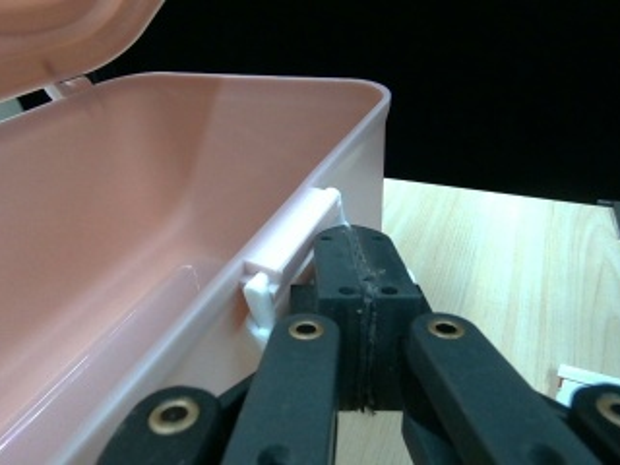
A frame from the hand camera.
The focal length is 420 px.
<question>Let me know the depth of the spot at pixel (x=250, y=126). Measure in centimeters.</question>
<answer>22.5 centimeters</answer>
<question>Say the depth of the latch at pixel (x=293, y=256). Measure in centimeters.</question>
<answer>8.3 centimeters</answer>
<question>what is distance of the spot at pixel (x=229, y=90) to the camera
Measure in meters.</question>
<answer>0.218 meters</answer>
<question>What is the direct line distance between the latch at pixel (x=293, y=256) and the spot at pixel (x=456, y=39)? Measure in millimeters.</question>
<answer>707 millimeters</answer>
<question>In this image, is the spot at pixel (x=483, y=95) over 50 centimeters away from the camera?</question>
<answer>yes</answer>
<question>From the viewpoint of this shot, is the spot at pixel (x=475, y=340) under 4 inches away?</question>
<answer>yes</answer>
